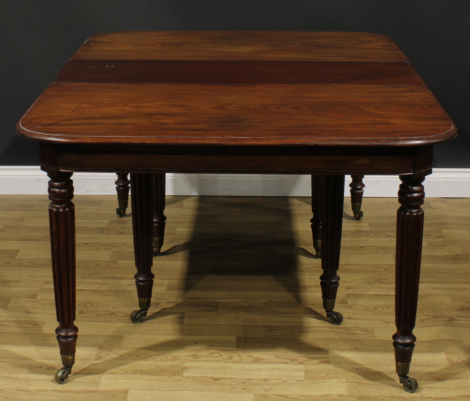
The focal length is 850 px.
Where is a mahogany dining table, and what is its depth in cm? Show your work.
Position in the image: (239, 133)
Edge pixels: (19, 133), (453, 136)
Apparent size = sqrt((453 - 19)^2 + (136 - 133)^2) = 434 px
Physical size ≈ 119.4 cm
Distance = focal length * physical size / apparent size = 850 * 119.4 / 434 = 233.8 cm
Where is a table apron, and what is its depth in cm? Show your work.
Position in the image: (235, 160)
Edge pixels: (40, 157), (429, 160)
Apparent size = sqrt((429 - 40)^2 + (160 - 157)^2) = 389 px
Physical size ≈ 101.1 cm
Distance = focal length * physical size / apparent size = 850 * 101.1 / 389 = 220.9 cm
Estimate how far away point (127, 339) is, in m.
2.764
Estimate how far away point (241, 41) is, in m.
2.910
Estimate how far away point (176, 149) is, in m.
2.213
